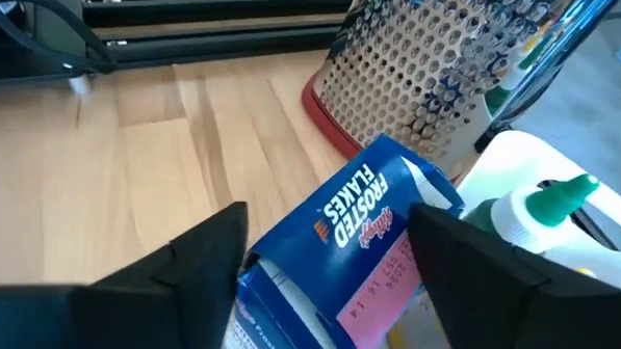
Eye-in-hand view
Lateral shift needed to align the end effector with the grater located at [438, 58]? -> right: 7.0cm
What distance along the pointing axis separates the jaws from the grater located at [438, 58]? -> 10.9cm
